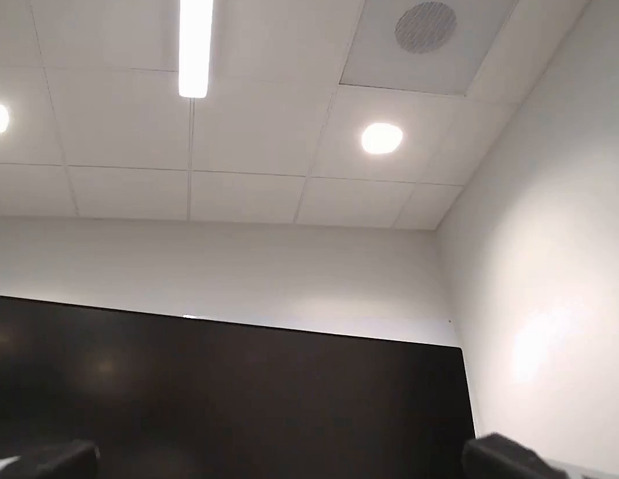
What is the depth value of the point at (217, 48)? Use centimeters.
Its depth is about 229.3 centimeters.
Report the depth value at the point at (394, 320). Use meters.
About 3.127 meters from the camera.
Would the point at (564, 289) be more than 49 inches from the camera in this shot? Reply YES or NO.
YES.
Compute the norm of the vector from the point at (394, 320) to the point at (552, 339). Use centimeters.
My estimate is 97.9 centimeters.
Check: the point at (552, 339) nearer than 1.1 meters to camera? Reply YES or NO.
NO.
